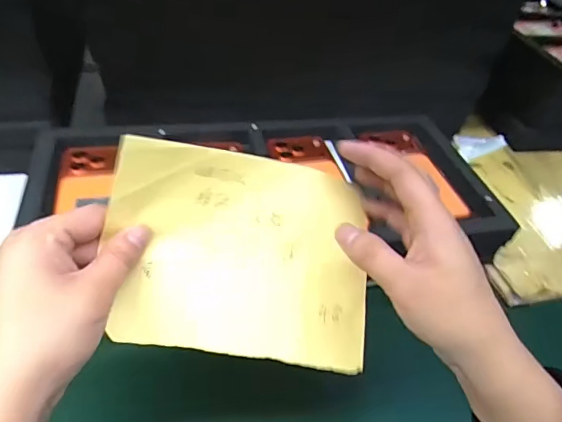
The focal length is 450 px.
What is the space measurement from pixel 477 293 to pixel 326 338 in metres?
0.104

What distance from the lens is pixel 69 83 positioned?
0.532 metres

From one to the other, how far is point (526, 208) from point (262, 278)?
1.664 ft

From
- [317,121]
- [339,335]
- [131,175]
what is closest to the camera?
[131,175]

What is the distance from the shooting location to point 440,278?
0.827 feet

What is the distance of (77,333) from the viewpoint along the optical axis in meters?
0.220

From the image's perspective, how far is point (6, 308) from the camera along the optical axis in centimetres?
21.2

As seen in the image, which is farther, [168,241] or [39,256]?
[168,241]

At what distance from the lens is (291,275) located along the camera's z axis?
1.007ft

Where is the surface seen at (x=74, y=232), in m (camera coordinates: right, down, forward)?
(-0.113, 0.012, 0.248)

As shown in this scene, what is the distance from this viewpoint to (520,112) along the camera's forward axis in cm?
77.8

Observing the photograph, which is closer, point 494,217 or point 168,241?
point 168,241

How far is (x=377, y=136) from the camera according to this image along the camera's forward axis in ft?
1.928

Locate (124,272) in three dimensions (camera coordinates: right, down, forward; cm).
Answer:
(-8.7, 3.4, 25.2)

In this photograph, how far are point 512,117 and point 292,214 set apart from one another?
645 mm

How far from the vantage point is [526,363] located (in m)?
0.252

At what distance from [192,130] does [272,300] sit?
1.010ft

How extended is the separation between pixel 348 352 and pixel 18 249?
0.211 metres

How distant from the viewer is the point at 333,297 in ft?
1.036

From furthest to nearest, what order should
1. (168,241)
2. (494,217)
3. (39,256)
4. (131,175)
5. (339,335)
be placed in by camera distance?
(494,217) > (339,335) > (168,241) > (131,175) > (39,256)

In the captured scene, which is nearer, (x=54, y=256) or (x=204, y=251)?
(x=54, y=256)

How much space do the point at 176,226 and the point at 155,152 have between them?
0.049 metres

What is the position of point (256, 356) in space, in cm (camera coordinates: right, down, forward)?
(-1.5, 9.2, 28.7)
